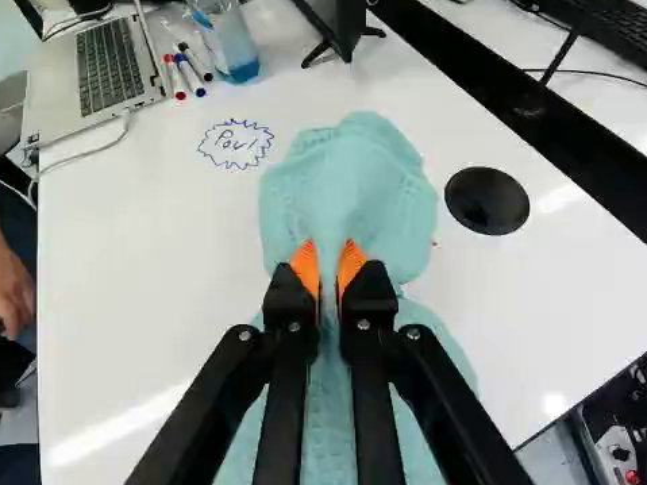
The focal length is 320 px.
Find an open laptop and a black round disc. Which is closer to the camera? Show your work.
Open laptop: pixel (103, 68), depth ≈ 57.2 cm
Black round disc: pixel (485, 200), depth ≈ 36.3 cm
Comparison: 36.3 < 57.2
Answer: black round disc
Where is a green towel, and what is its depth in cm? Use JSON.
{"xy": [346, 184], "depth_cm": 20.2}
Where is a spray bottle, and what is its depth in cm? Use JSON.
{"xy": [218, 8], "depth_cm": 43.4}
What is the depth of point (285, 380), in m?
0.106
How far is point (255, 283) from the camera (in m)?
0.344
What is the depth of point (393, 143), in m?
0.227
